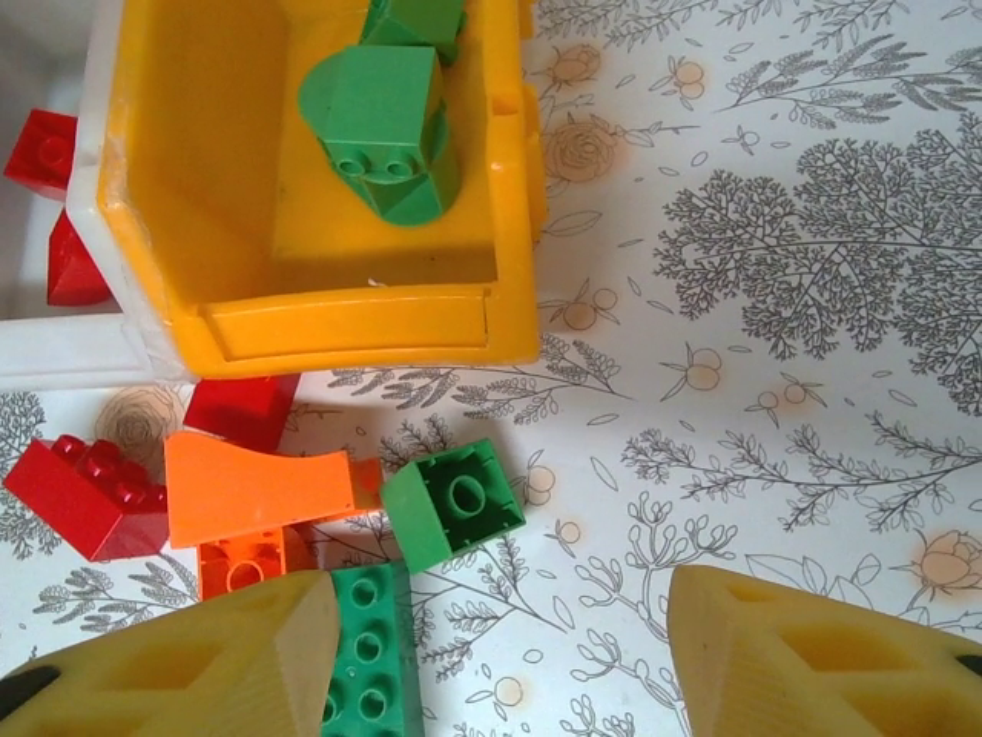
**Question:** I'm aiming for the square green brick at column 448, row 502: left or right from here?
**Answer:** left

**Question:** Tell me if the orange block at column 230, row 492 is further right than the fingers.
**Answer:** Nope.

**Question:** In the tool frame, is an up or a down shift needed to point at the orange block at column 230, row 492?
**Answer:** down

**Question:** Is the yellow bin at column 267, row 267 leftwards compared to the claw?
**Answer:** Yep.

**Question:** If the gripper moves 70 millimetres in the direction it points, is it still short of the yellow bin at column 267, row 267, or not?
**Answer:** Yep.

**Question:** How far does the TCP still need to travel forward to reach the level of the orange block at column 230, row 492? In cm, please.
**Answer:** 8.8

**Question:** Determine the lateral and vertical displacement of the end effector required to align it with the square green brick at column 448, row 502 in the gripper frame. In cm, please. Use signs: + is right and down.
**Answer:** [-1.5, 4.6]

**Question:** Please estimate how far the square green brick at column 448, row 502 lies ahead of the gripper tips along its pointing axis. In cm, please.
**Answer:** 8.4

